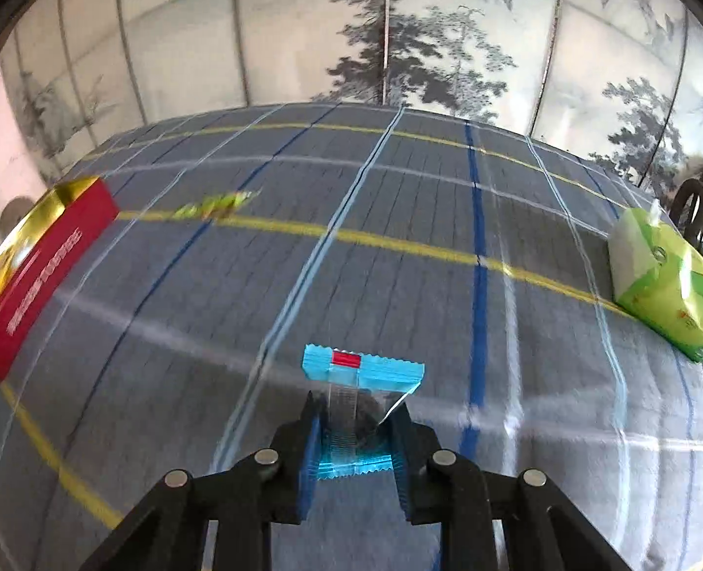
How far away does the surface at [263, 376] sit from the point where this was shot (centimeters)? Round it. 14 centimeters
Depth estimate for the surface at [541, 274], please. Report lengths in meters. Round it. 0.19 meters
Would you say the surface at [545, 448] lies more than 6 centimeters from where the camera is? yes
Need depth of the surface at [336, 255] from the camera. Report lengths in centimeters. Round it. 19 centimeters
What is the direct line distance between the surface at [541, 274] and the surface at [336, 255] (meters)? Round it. 0.15 meters
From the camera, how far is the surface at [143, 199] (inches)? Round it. 11 inches
